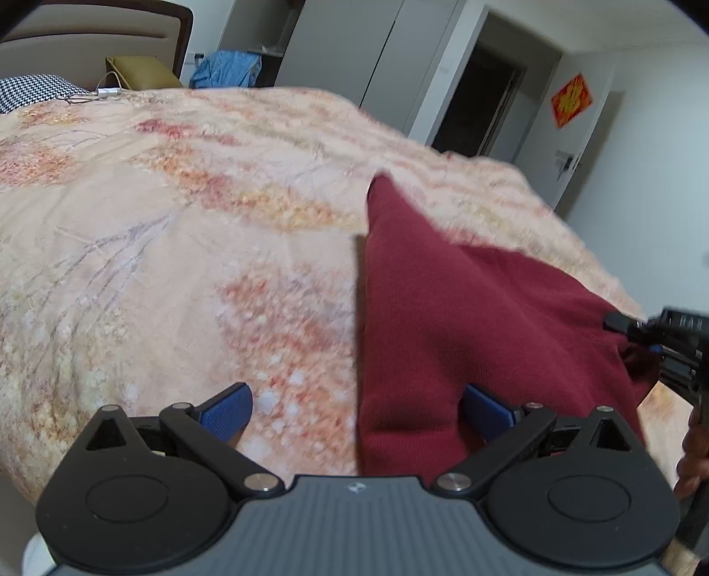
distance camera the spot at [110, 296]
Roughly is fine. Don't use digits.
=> Fifteen centimetres
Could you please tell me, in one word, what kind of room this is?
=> Bedroom
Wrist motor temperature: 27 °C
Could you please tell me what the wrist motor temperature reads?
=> The wrist motor temperature reads 27 °C.
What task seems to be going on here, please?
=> A dark red piece of fabric is being handled with grippers, perhaps to fold it.
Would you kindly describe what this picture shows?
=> A gripper with blue-padded fingers is in front of a dark red cloth on a bed with a floral-patterned cover, while another gripper holds the cloth at the right and a door with a red decoration stands open in the background.
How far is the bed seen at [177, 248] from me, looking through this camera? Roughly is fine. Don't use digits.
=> Twenty-one centimetres
